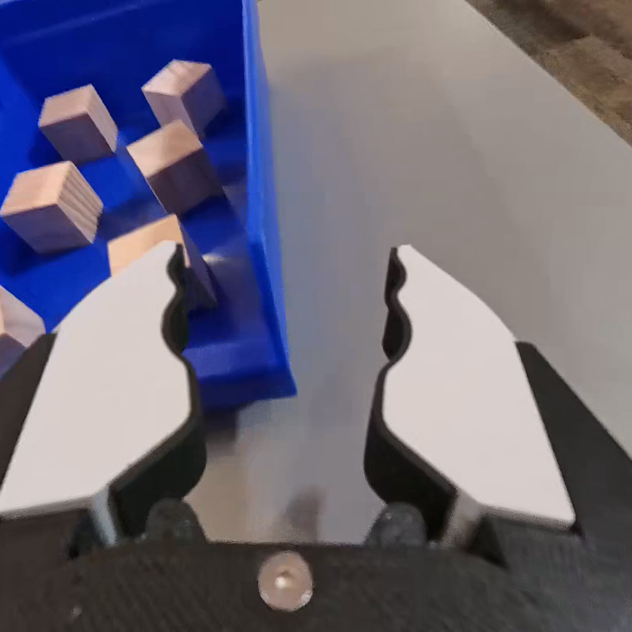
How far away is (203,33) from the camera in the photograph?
12.33 inches

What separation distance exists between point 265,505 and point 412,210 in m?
0.17

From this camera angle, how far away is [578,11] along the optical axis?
1490mm

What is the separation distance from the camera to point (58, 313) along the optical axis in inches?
10.06

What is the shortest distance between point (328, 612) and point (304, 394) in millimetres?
156

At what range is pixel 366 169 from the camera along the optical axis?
27.6cm

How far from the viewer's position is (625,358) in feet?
0.63

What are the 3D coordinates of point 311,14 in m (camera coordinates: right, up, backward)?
(-0.006, 0.288, -0.399)

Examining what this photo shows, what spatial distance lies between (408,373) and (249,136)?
0.11 meters

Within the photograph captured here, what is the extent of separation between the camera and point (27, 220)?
0.26m

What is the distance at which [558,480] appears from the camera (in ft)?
0.23

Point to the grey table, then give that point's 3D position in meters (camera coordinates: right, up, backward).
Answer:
(477, 199), at (0.088, 0.066, -0.248)

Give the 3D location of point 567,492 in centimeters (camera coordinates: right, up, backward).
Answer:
(3.6, -2.5, -7.0)

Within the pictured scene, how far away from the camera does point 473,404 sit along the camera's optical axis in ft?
0.27
